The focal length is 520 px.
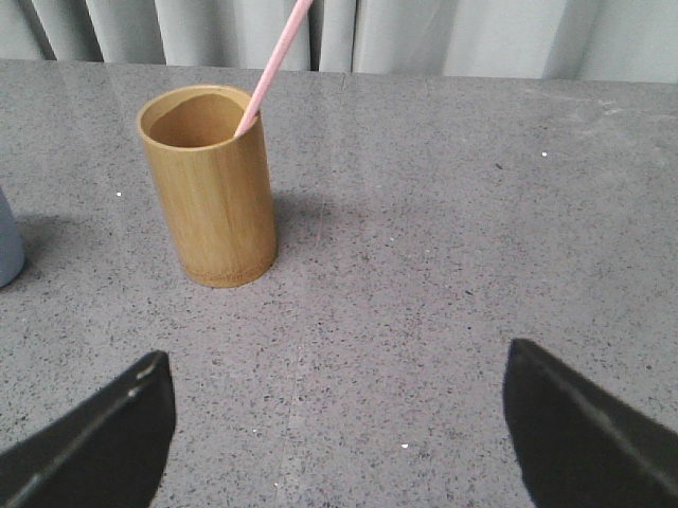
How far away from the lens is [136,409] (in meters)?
0.092

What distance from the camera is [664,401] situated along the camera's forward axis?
33.1 centimetres

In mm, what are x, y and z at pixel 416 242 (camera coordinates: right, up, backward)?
(68, -1, -435)

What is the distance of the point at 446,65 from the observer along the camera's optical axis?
679 mm

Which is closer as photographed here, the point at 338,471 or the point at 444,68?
the point at 338,471

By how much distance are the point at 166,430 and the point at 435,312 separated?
297mm

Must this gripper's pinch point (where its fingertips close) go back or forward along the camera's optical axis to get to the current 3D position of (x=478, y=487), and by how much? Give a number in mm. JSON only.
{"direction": "forward", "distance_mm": 178}

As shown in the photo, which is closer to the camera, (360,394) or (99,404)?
(99,404)

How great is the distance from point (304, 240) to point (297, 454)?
179 mm

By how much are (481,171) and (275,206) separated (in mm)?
201

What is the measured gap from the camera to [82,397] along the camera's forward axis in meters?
0.333

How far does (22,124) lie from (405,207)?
418mm

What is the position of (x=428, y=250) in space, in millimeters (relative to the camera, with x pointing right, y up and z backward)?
(76, -7, -428)

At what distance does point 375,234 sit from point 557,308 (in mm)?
151

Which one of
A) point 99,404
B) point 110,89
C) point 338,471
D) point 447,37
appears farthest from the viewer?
point 447,37

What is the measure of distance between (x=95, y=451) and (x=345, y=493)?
0.242 m

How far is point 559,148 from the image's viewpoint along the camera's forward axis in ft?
1.745

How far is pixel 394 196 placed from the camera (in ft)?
1.568

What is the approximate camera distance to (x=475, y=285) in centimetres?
40.1

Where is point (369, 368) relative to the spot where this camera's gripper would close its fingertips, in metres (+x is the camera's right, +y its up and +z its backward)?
(0.019, -0.053, -0.231)

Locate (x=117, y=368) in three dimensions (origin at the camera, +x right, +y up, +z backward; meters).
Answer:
(-0.145, -0.084, -0.348)

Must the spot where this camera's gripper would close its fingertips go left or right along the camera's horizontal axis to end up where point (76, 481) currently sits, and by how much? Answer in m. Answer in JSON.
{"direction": "left", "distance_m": 0.039}

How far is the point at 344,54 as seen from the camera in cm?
64.9

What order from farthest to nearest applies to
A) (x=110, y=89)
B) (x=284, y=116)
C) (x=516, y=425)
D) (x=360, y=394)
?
(x=110, y=89), (x=284, y=116), (x=360, y=394), (x=516, y=425)

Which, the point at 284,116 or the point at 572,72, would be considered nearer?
the point at 284,116

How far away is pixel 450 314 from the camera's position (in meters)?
0.380

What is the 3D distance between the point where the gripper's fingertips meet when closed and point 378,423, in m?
0.220
